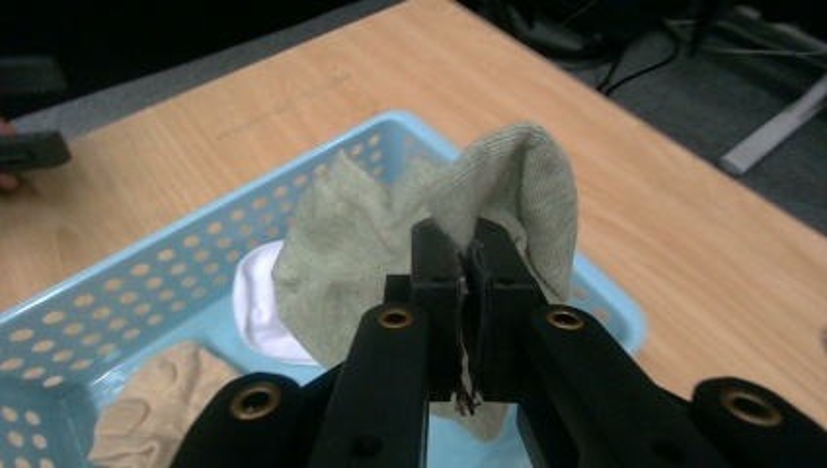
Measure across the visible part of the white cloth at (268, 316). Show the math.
Physical size ≈ 7.3 cm
Endpoints: (250, 253), (281, 361)
Apparent size = √((281 − 250)² + (361 − 253)²) = 112 px
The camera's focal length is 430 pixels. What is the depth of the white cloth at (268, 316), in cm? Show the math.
Depth = focal length × physical size ÷ apparent size = 430 × 7.3 ÷ 112 = 28.0 cm
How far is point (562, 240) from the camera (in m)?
0.129
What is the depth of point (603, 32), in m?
1.521
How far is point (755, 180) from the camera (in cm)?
119.5
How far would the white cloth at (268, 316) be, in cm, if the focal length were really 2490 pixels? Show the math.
Depth = focal length × physical size ÷ apparent size = 2490 × 7.3 ÷ 112 = 162.3 cm
